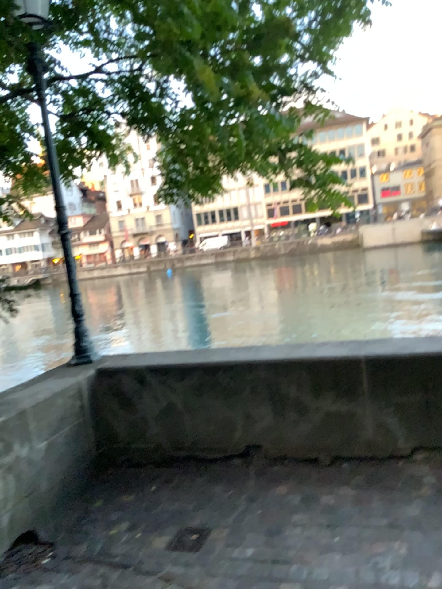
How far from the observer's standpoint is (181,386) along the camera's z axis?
3523 mm

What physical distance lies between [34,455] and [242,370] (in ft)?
4.60

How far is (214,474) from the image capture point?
3314 millimetres

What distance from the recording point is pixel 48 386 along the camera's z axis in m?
3.14

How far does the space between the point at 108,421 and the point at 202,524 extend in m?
1.24

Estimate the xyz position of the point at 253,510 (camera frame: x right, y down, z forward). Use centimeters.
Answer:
(19, 128, 279)

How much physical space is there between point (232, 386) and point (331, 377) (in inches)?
27.1

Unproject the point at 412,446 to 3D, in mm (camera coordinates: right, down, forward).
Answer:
(1210, 997, 3062)

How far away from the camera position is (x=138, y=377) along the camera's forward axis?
362 centimetres

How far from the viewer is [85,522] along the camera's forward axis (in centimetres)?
301

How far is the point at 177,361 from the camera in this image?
3582mm

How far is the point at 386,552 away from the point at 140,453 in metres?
1.94

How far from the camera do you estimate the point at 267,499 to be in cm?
288

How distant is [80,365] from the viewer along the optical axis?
12.0 ft

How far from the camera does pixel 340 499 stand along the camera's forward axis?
9.05ft

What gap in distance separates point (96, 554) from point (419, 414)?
2.05 metres

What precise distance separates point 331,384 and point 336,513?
80cm

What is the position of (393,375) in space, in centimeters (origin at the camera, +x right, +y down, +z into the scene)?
(108, 54, 302)
